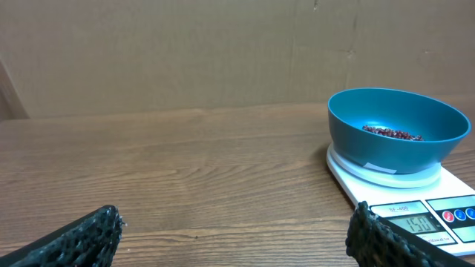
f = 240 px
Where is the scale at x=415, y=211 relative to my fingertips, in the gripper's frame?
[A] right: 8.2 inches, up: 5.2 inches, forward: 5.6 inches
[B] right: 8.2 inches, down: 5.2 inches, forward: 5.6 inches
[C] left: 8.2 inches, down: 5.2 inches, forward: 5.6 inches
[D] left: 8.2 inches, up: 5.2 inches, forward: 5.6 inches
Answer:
B
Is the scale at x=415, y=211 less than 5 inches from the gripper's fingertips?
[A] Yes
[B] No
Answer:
B
